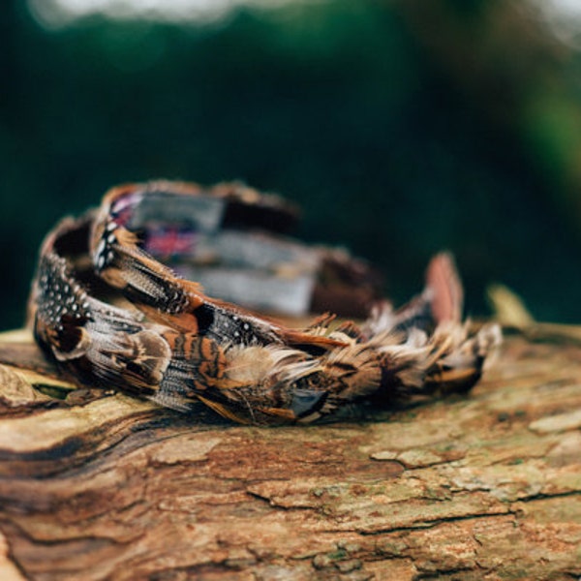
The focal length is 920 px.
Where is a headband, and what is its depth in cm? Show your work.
Location: (227, 340)
Opposite edges: (37, 274), (478, 371)
Size in pixels = sqrt((478 - 37)**2 + (371 - 274)**2) = 452 px
Real size ~ 17.0 cm
Depth = focal length * real size / size in pixels = 920 * 17.0 / 452 = 34.6 cm
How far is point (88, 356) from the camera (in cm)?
34.3
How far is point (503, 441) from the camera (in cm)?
36.8
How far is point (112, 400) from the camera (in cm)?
34.4
